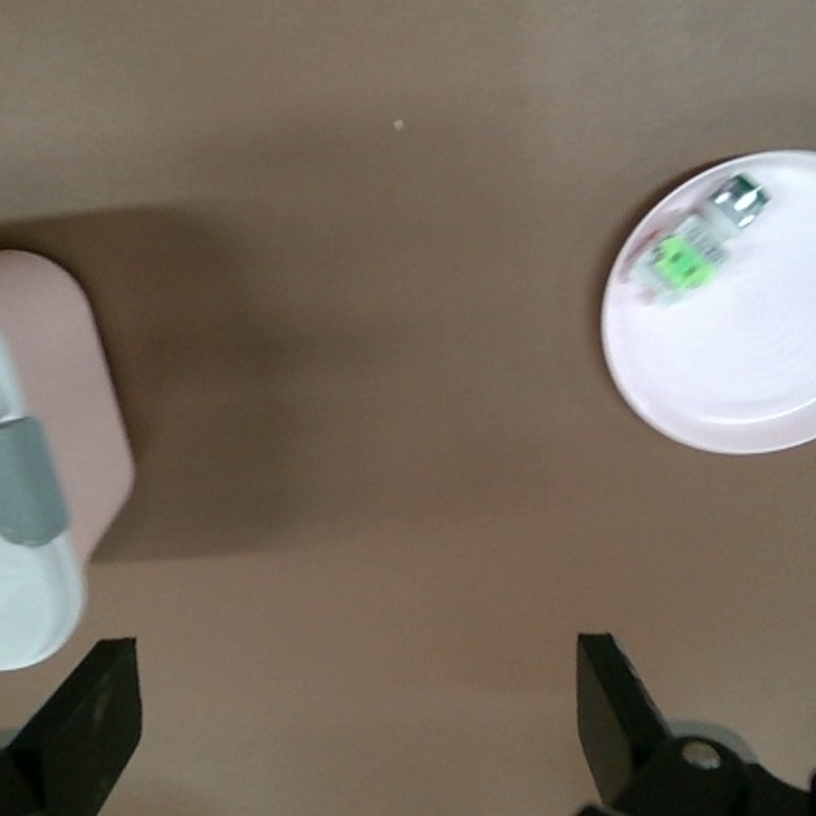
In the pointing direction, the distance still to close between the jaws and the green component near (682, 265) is 269 mm.
